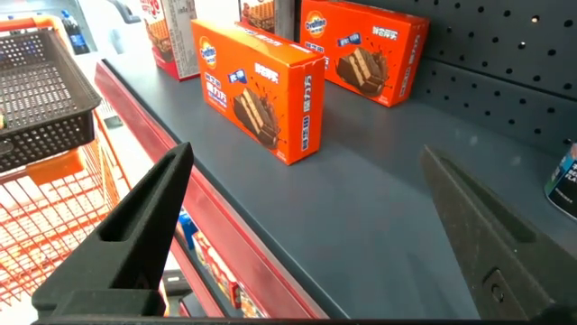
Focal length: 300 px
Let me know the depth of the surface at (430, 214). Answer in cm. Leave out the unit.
23.9

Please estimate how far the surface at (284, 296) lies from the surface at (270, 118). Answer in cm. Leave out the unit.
14.8

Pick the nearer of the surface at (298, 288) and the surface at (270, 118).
surface at (298, 288)

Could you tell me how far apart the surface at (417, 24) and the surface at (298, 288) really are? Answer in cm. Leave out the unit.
29.4

